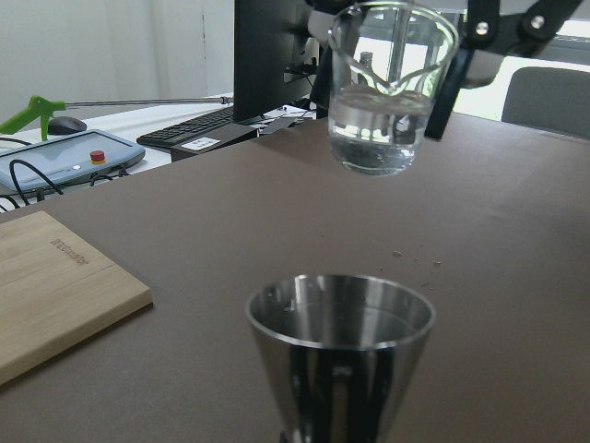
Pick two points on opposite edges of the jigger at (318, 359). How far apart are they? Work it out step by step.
Real span ≈ 3.9 cm
Edges: (262, 359), (418, 359)
Apparent span = 418 − 262 = 156 px
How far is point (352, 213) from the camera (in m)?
0.615
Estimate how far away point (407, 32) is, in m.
0.175
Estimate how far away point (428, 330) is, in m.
0.108
